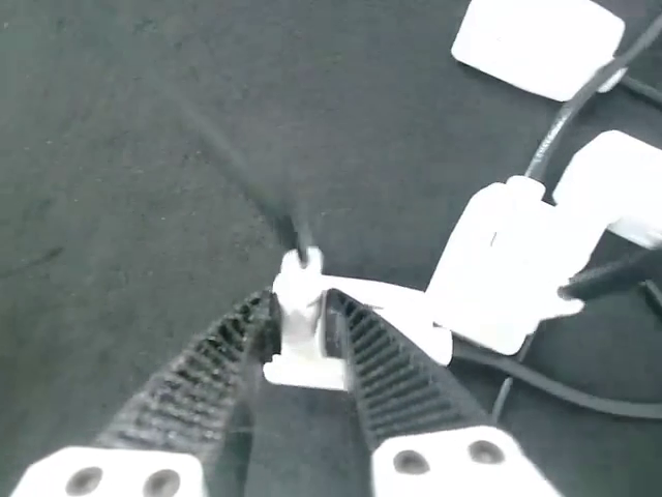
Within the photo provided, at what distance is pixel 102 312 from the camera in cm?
17.5

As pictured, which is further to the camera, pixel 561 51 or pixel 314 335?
pixel 561 51

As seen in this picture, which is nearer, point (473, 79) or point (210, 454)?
point (210, 454)

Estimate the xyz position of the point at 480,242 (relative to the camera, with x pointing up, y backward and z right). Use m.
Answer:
(0.000, -0.149, 0.049)

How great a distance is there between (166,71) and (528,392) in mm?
185

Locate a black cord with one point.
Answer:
(274,207)

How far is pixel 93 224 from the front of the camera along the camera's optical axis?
0.185 m

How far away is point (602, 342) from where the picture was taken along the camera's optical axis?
0.153 metres

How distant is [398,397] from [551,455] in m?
0.087

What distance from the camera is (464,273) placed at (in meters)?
0.148

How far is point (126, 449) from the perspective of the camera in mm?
78

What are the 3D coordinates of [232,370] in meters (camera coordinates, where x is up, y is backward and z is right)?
(-0.027, -0.098, -0.019)

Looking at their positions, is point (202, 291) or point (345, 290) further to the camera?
point (202, 291)

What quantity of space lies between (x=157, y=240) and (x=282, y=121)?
0.221ft

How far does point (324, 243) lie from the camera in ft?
0.565

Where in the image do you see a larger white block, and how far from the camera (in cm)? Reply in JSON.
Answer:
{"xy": [511, 264], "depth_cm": 14.6}

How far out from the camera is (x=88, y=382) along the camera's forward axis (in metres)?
0.169

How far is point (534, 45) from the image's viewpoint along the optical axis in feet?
0.550

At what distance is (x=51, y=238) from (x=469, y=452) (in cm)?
17.4

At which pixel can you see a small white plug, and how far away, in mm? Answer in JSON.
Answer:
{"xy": [301, 342], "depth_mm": 136}
